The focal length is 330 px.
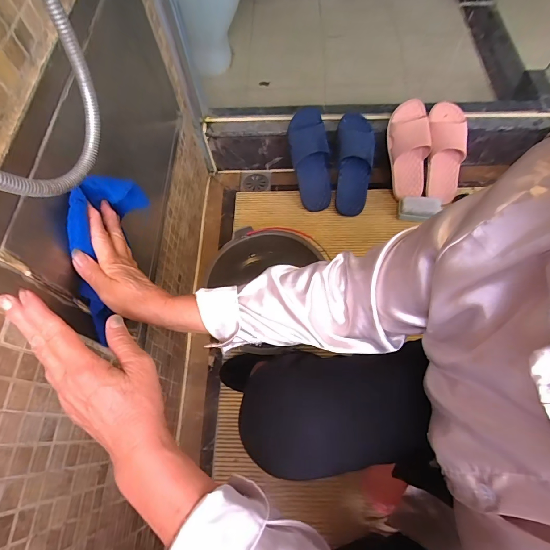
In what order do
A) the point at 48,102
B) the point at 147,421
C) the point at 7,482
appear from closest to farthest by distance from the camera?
the point at 147,421 < the point at 7,482 < the point at 48,102

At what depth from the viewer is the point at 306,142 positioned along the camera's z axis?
3.122 ft

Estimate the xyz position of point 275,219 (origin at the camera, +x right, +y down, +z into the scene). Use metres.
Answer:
(0.002, -0.173, 1.050)

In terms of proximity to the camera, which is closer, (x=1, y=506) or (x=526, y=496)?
(x=526, y=496)

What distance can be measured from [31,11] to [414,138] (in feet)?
2.93

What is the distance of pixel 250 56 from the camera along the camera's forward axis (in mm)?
1474

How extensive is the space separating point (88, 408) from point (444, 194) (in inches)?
41.91

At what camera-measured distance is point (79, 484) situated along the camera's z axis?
1.359 feet

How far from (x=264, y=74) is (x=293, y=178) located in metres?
0.58

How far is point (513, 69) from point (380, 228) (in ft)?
3.51

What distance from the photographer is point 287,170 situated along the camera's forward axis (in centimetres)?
116.1

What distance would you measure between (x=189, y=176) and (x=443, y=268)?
32.08 inches

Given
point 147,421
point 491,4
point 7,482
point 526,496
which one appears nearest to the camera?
point 526,496

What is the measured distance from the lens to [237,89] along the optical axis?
4.580ft

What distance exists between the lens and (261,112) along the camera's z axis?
1.05 metres

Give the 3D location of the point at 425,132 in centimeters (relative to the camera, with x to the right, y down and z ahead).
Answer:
(42.9, -40.5, 95.1)

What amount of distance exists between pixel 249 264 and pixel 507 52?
5.142 feet

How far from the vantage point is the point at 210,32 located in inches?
51.20

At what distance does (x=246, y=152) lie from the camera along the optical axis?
109.0 cm

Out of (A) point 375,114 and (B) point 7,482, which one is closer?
(B) point 7,482

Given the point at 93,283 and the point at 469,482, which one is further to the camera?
the point at 93,283

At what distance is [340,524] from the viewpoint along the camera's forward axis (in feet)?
2.19

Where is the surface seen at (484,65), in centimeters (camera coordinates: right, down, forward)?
(85.7, -85.7, 136.6)
